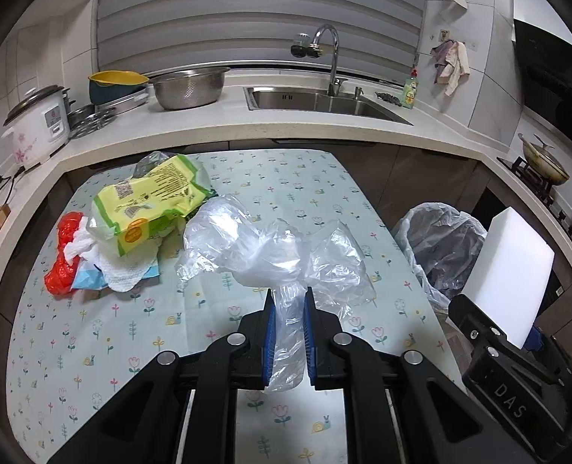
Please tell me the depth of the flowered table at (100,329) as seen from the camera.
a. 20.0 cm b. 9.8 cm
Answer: a.
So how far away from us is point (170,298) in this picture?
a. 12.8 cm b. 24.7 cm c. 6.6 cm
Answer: b.
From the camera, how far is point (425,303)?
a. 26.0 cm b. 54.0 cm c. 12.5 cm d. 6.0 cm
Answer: a.
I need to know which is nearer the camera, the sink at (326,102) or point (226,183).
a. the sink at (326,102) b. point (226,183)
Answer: b.
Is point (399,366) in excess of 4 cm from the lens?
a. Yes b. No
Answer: a.
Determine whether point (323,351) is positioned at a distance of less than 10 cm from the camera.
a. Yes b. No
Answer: a.
